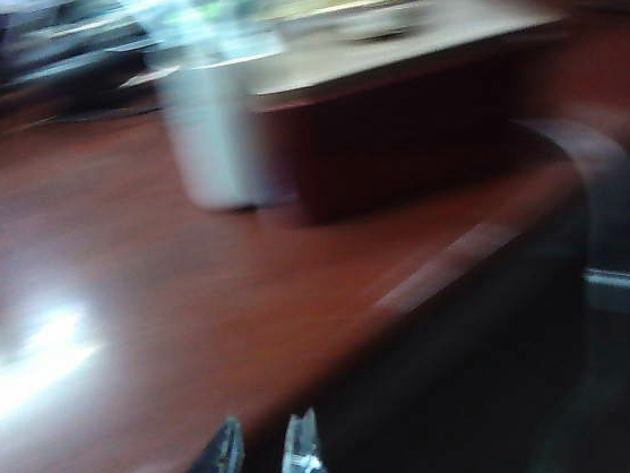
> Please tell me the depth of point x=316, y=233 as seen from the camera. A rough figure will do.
314 mm
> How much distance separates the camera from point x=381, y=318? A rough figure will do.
255 mm
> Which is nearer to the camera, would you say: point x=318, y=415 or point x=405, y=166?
Point x=318, y=415
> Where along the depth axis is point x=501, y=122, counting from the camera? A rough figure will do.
308 mm
